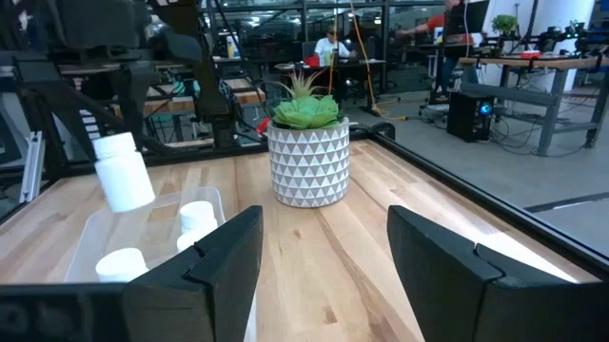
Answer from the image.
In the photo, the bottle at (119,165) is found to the left of the gripper.
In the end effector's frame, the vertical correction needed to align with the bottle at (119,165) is 3.6 centimeters down.
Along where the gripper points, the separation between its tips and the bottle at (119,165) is 15.9 centimeters.
